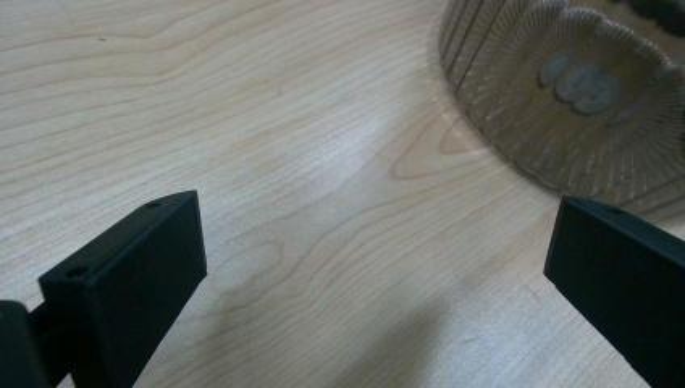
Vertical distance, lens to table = 11.5 centimetres
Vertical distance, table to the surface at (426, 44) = 0.0 centimetres
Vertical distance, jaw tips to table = 1.6 centimetres
